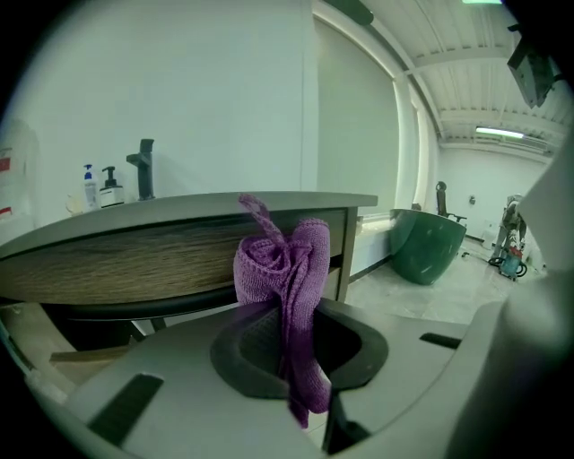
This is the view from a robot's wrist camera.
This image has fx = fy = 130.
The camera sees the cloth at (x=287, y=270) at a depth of 3.6in.
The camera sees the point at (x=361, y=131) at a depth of 36.9in.
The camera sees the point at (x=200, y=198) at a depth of 2.4in.
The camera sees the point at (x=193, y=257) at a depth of 3.0in.
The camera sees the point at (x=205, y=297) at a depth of 3.4in.
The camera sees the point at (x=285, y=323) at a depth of 3.4in.
